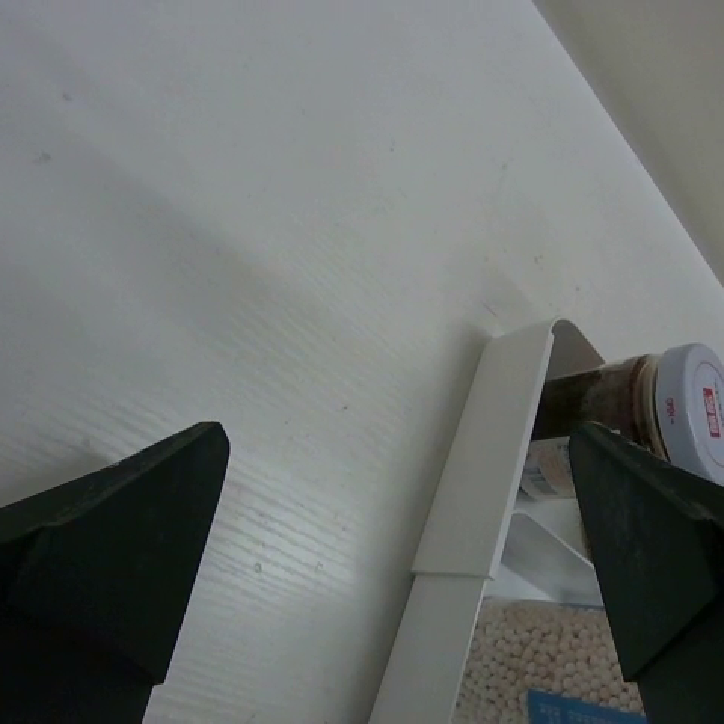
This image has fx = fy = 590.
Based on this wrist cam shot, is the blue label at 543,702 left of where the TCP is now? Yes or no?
No
